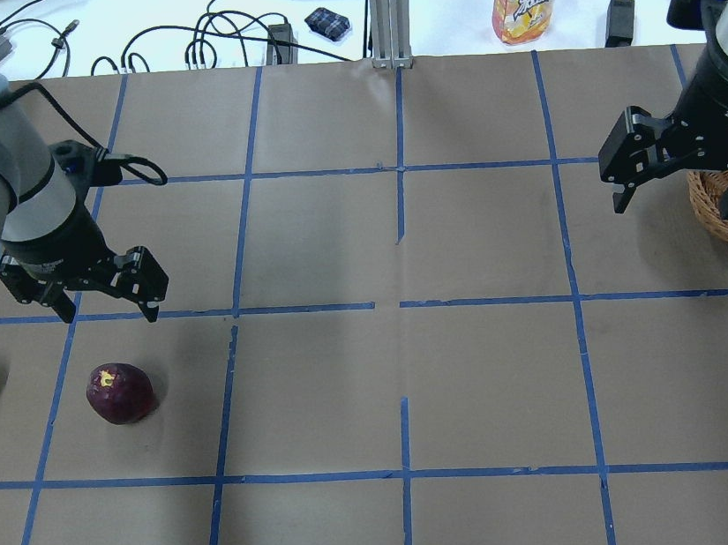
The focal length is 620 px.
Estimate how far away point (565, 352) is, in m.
0.840
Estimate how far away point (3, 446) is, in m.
0.831
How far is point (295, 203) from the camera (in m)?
0.965
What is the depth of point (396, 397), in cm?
82.9
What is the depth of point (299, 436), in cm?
81.6
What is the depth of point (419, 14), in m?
1.234
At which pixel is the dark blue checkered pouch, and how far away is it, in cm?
(330, 25), 120.7 cm
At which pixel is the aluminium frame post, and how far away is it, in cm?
(391, 47), 102.8 cm
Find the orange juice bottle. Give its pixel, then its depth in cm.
(515, 20), 114.0 cm
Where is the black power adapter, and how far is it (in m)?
(620, 13), 1.161 m
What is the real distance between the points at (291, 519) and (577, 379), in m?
0.415
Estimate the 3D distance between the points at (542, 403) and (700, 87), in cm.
48.1
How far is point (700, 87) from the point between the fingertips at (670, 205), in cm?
14.8
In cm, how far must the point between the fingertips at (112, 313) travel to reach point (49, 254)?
15.6
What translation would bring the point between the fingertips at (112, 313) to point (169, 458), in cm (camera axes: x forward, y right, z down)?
13.1, 1.6, 18.9
